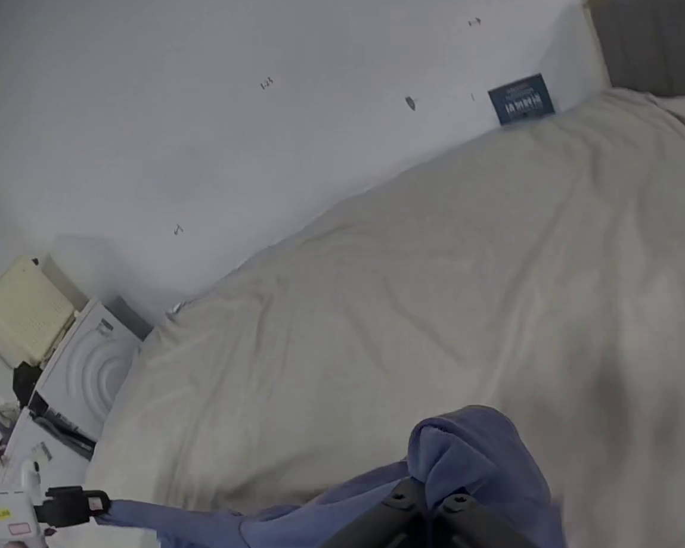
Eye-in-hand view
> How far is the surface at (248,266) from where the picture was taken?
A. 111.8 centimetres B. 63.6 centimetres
A.
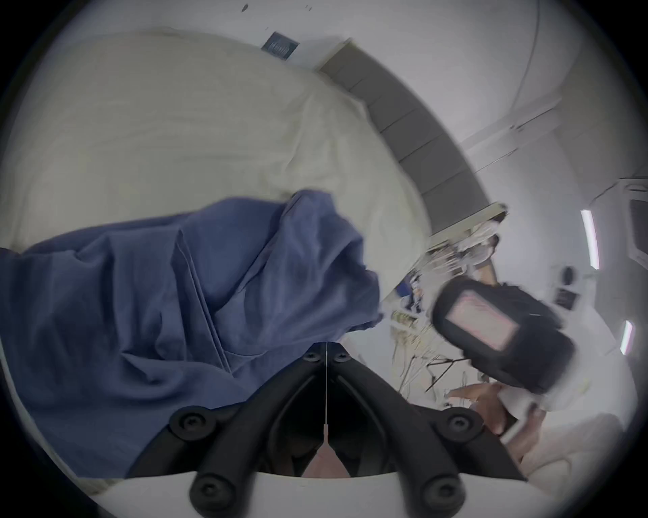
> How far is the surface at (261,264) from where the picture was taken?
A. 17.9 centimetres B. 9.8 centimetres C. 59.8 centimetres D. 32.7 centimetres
A.
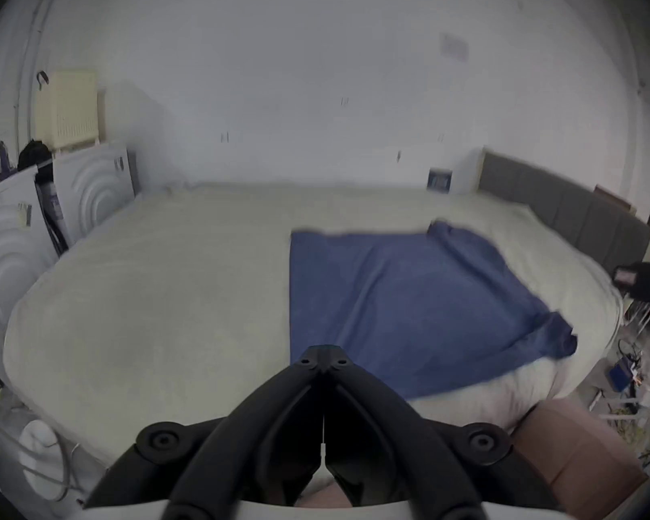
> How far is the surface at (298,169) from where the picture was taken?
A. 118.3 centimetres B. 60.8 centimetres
A.
